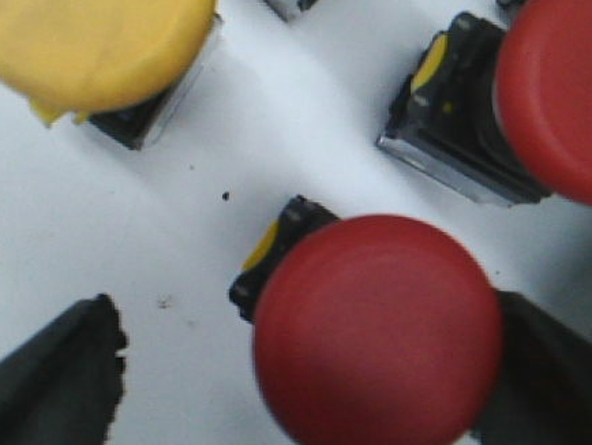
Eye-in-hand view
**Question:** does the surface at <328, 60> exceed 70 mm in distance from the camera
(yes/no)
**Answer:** Yes

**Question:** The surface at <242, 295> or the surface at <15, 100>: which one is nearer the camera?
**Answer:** surface at <242, 295>

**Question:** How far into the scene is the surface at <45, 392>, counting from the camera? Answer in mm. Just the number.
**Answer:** 91

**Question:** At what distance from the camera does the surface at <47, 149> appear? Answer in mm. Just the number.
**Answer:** 165

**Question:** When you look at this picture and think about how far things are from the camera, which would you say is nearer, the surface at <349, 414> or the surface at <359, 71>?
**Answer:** surface at <349, 414>

